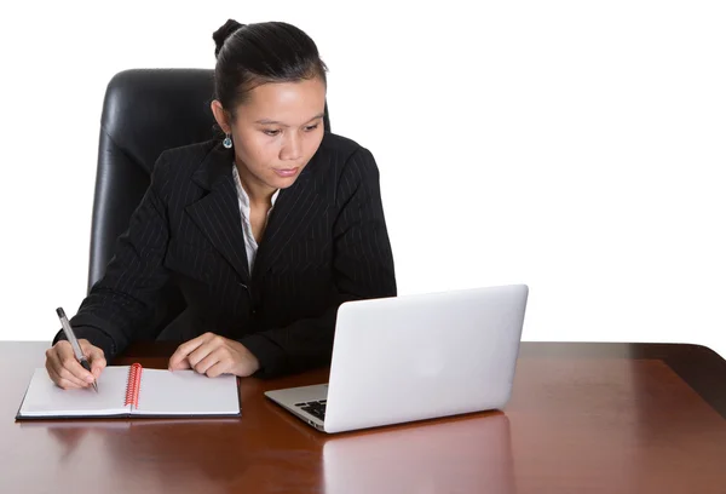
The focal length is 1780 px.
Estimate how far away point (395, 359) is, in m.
2.677
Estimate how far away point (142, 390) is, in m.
2.801
